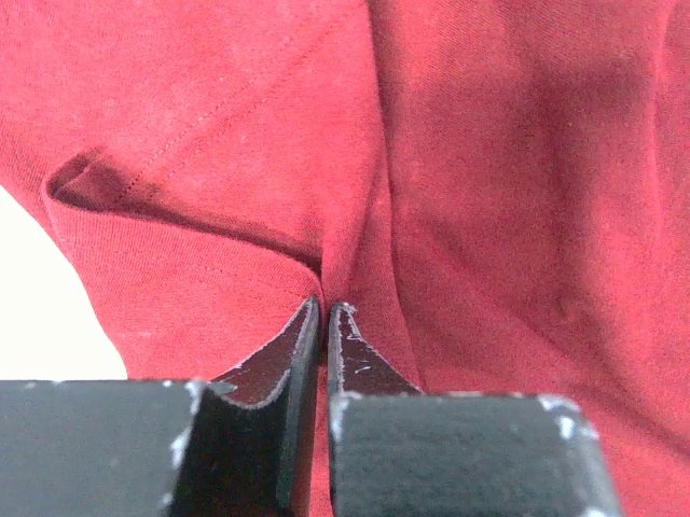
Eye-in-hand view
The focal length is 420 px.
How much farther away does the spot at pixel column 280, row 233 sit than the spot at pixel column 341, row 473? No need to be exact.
12 centimeters more distance.

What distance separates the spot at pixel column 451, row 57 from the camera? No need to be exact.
13 centimeters.

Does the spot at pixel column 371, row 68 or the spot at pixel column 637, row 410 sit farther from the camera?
It's the spot at pixel column 637, row 410.

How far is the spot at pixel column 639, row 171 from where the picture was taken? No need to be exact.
The spot at pixel column 639, row 171 sits about 13 centimeters away.

